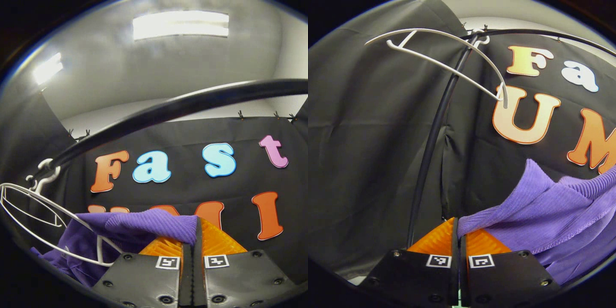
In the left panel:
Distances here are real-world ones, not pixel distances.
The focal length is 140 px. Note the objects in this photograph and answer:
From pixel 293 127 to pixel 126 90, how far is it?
2.134m

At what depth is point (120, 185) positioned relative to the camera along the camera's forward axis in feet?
2.738

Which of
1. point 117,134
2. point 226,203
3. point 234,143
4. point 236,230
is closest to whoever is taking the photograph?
point 117,134

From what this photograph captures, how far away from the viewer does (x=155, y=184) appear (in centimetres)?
77.5

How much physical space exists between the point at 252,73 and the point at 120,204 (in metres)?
2.399

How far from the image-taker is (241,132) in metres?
0.847

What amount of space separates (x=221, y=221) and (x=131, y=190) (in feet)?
1.763

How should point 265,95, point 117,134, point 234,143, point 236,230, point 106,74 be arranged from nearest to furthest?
point 265,95 < point 117,134 < point 236,230 < point 234,143 < point 106,74

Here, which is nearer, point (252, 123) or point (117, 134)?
point (117, 134)

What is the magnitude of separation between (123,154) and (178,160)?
399 millimetres

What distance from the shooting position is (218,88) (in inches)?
3.49

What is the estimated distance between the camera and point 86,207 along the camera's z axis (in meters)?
0.807

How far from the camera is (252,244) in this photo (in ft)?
1.309

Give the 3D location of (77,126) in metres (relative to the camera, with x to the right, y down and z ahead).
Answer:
(-1.168, -0.454, 1.793)

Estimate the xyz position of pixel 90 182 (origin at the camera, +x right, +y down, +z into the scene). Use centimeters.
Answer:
(-47.2, 22.2, 91.0)

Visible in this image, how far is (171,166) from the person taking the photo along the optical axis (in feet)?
2.697

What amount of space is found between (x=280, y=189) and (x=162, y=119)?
33.51 inches

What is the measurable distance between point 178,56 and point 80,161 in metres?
1.697

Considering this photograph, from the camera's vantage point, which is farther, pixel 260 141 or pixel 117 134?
pixel 260 141

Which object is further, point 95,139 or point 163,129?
point 163,129

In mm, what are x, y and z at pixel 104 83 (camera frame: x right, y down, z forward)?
(-820, -1153, 1703)

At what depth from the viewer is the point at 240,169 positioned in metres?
0.677

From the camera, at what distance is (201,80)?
1611 millimetres
